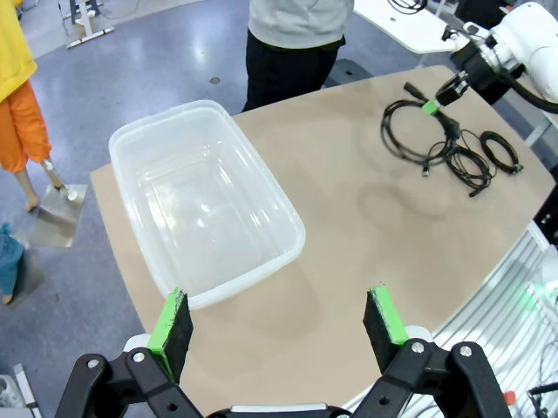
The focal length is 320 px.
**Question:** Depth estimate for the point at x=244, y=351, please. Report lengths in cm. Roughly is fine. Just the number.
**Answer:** 44

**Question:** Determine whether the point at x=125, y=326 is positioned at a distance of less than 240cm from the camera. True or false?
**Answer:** true

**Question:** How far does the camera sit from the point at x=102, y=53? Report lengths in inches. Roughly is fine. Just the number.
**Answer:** 87

